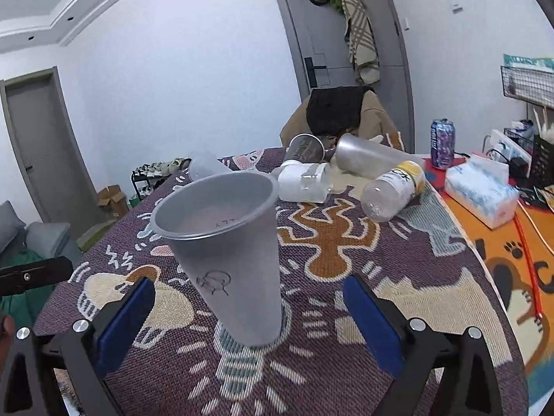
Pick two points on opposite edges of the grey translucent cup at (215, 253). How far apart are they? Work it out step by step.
True size ≈ 11.6 cm
Endpoints: (213, 175), (217, 319)
Apparent size = √((217 − 213)² + (319 − 175)²) = 144 px
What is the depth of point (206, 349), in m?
0.209
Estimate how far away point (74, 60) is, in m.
1.768
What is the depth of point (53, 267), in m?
0.124
